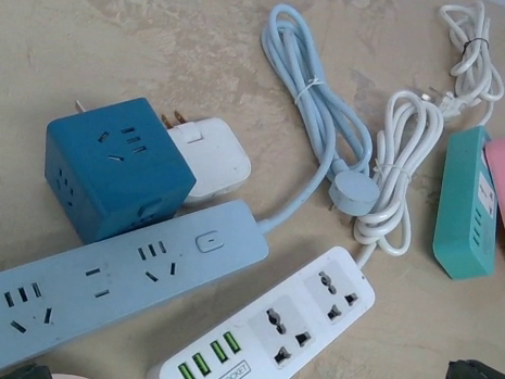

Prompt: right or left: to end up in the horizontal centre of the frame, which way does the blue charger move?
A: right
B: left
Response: A

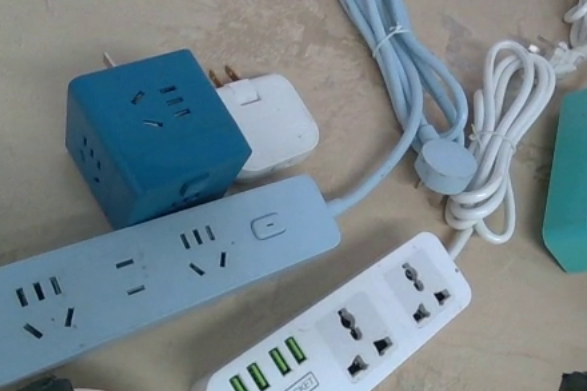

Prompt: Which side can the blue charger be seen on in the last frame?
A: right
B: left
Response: B

